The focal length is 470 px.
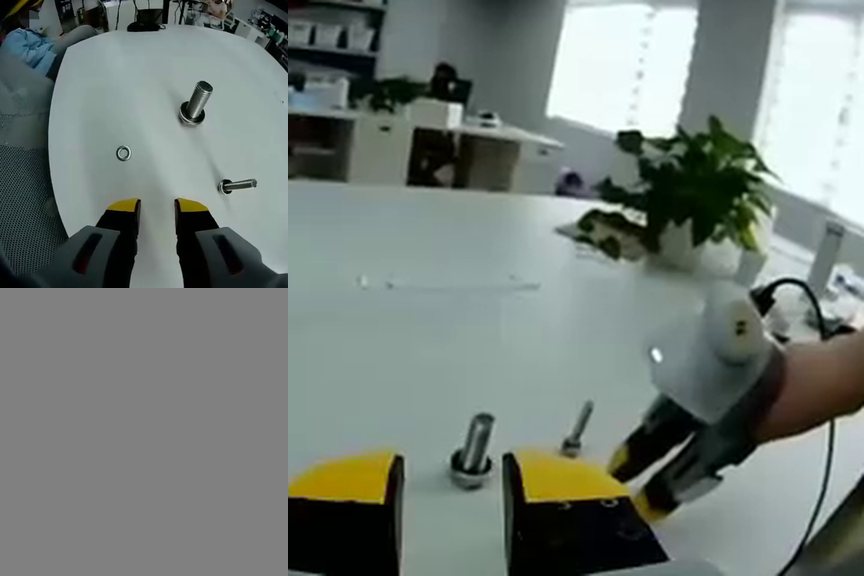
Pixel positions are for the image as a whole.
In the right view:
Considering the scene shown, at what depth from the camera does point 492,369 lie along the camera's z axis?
0.536 meters

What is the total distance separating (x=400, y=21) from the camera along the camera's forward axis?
4.734m

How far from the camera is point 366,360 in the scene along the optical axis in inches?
18.58

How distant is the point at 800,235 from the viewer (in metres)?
2.486

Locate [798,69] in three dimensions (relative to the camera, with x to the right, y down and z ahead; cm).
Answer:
(141.9, -121.4, 240.2)

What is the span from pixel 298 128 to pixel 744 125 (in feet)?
13.531

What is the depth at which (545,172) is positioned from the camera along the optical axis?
3.625 metres

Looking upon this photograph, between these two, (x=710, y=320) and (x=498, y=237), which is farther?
(x=498, y=237)

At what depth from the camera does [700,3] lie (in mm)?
2821

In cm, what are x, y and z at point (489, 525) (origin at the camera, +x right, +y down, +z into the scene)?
(-5.6, 18.7, 33.3)

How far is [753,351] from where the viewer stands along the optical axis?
0.254m

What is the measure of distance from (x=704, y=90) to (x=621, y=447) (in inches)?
118.89

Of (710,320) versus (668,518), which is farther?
(668,518)

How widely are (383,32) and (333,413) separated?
5.689 metres

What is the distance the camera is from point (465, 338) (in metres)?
0.583

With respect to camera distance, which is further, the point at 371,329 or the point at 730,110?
the point at 730,110

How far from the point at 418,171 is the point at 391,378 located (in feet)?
12.769
